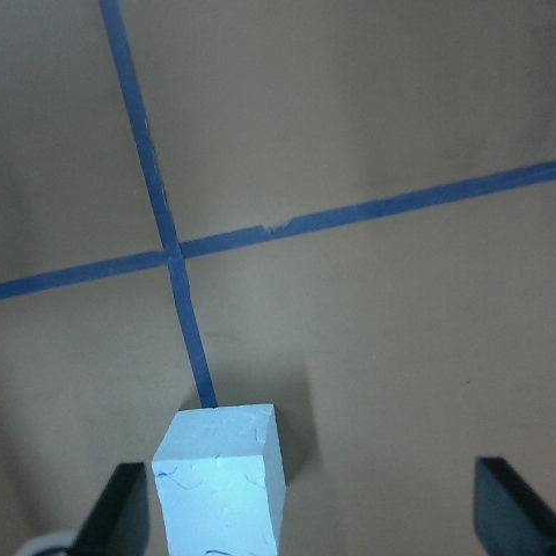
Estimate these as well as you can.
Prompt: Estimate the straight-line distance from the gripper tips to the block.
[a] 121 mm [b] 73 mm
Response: [a]

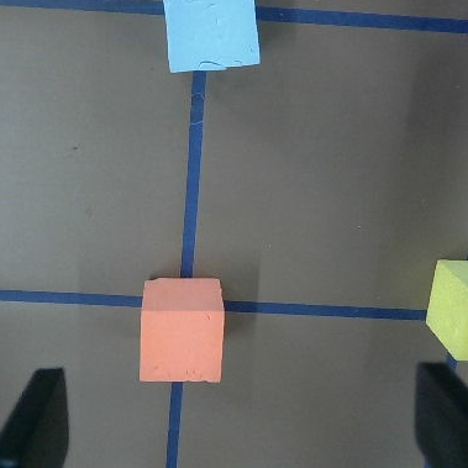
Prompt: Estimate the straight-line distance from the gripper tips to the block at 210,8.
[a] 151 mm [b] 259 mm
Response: [b]

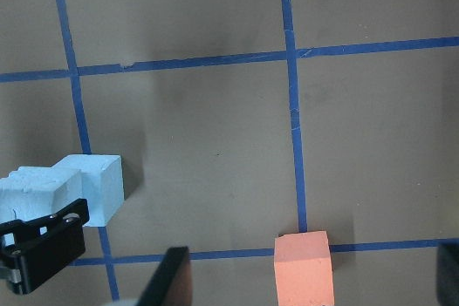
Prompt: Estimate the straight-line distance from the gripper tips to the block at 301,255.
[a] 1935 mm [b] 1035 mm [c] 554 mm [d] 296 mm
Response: [d]

